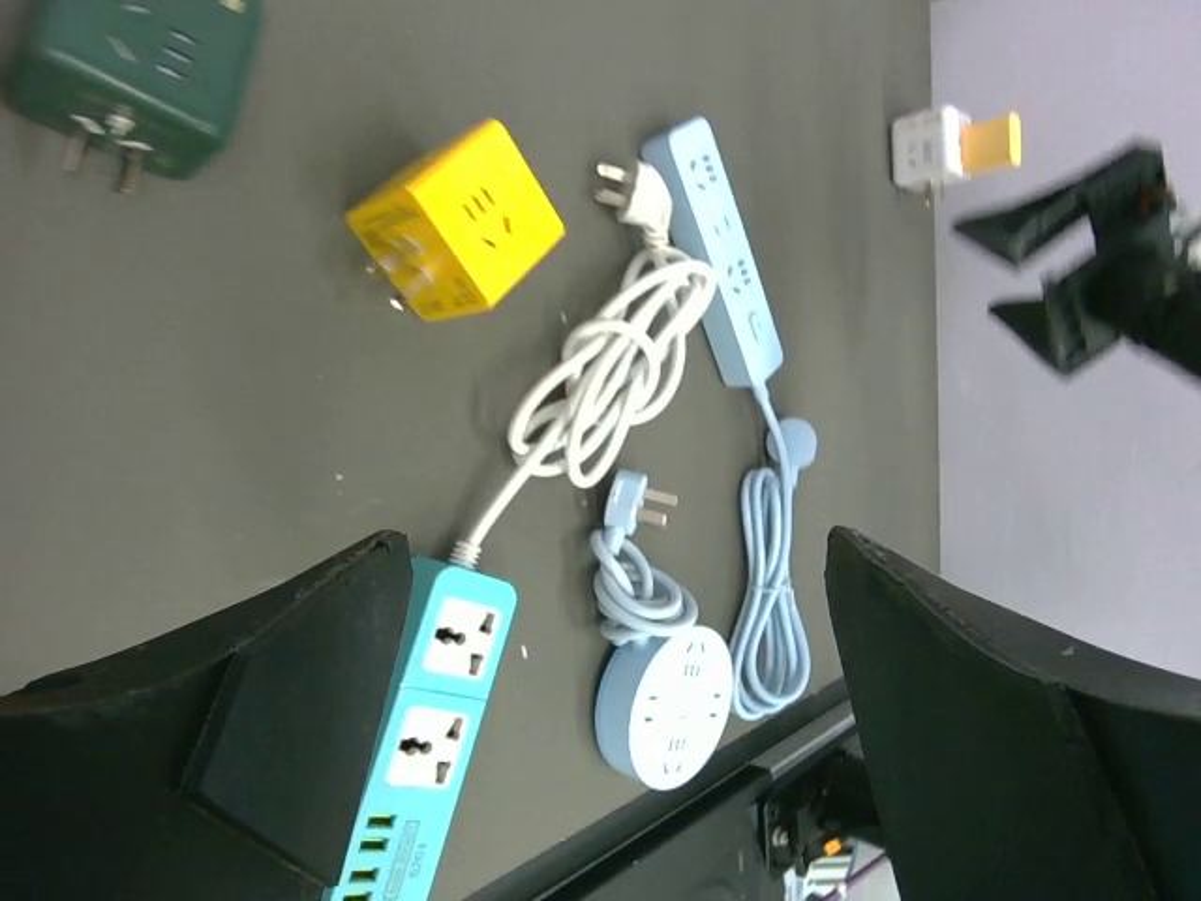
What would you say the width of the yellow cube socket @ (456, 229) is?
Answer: ~8.0 centimetres
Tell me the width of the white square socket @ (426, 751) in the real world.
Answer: ~2.9 centimetres
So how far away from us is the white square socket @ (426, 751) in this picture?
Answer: ~32.8 centimetres
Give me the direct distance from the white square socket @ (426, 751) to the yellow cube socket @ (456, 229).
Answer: ~22.8 centimetres
